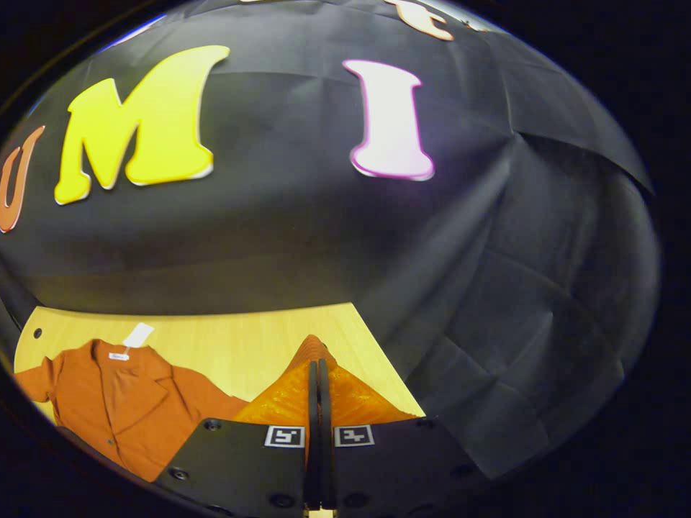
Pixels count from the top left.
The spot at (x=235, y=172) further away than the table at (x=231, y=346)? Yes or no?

No

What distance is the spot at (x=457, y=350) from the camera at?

Approx. 62.4 centimetres

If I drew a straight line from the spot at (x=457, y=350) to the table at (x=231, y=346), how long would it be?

Approx. 65.0 centimetres

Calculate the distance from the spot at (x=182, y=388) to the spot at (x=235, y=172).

Approx. 42.6 centimetres

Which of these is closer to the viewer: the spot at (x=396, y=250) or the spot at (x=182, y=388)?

The spot at (x=182, y=388)

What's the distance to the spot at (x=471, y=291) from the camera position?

Approx. 62.4 centimetres

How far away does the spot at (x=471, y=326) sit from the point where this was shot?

Approx. 60.3 centimetres

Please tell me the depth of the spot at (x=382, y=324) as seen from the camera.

Approx. 66.3 centimetres

